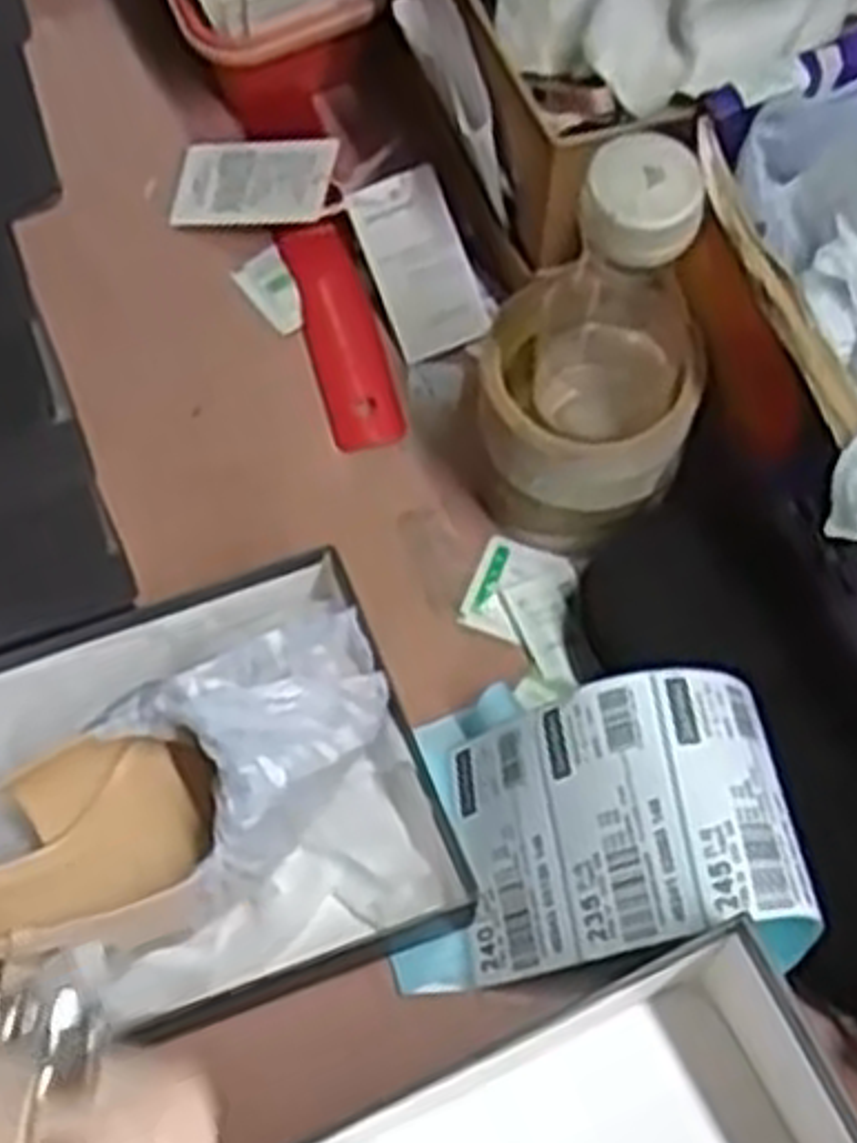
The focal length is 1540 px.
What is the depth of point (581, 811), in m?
0.552
